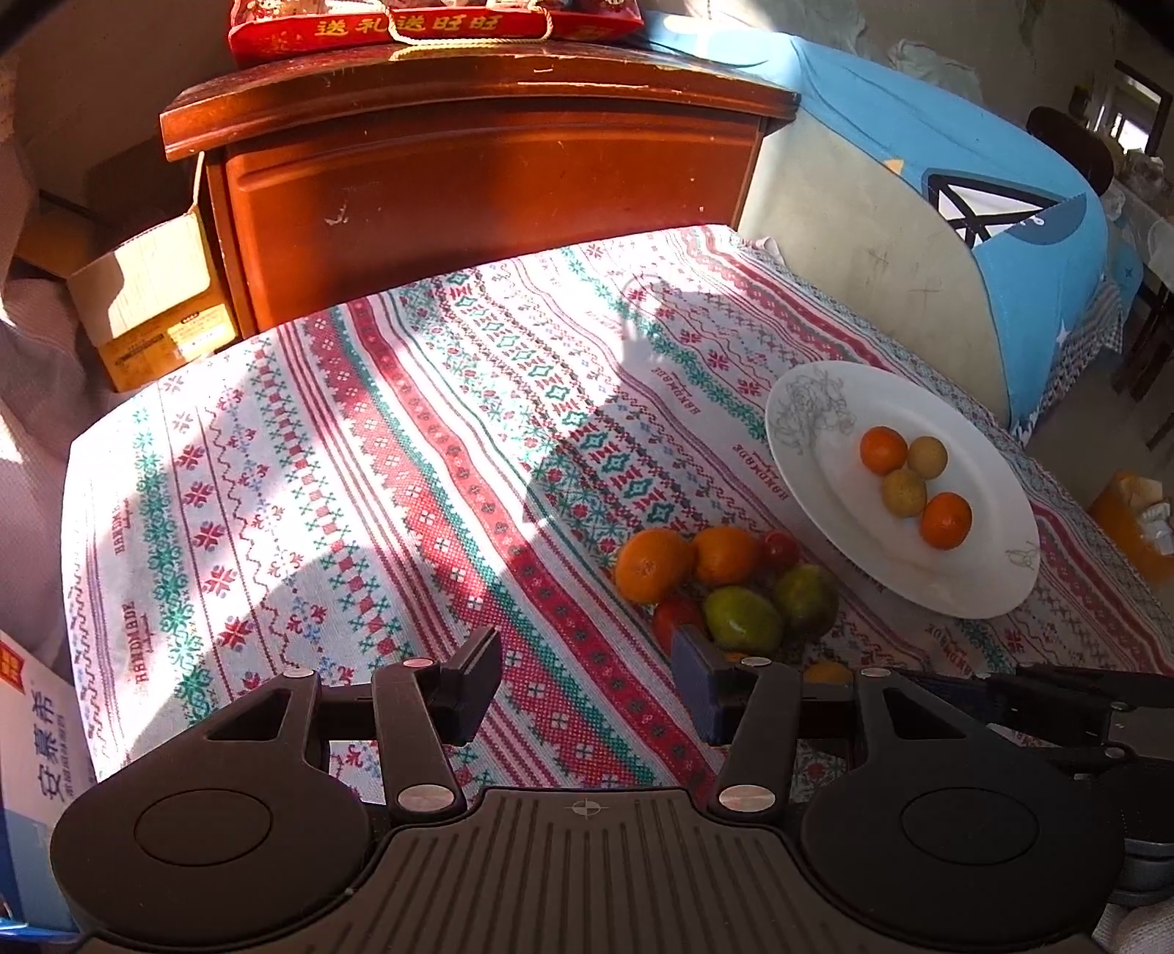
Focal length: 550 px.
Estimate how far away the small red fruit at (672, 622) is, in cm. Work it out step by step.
True size ≈ 2.1 cm
Endpoints: (654, 634), (699, 606)
Size in the image = sqrt((699 - 654)^2 + (634 - 606)^2) = 53 px
Depth = focal length * true size / size in the image = 550 * 2.1 / 53 = 21.8 cm
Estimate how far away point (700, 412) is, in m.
0.302
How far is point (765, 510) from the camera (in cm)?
26.3
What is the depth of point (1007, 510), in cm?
27.9
